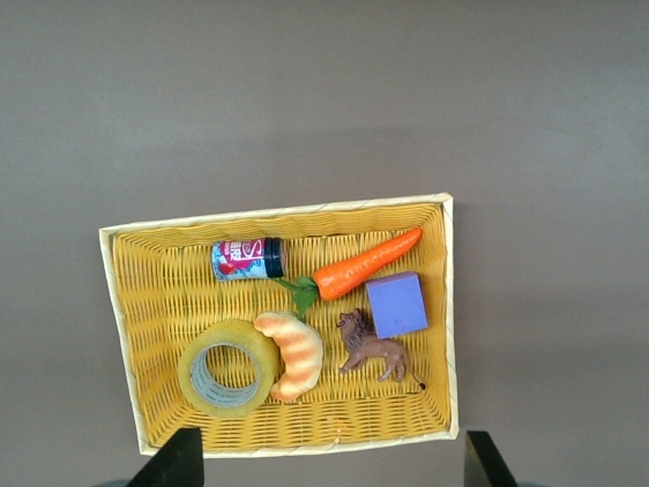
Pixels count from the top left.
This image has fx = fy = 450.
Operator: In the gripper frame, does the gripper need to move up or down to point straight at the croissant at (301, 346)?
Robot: down
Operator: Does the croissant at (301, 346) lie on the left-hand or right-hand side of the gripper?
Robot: left
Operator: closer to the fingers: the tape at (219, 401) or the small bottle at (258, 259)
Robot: the small bottle
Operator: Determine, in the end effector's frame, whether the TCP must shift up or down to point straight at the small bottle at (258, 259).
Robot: up
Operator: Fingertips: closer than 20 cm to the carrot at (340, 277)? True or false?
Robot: false
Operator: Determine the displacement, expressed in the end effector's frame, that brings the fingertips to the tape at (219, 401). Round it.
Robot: 17 cm to the left; 13 cm down; 37 cm forward
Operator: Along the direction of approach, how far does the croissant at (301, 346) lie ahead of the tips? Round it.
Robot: 37 cm
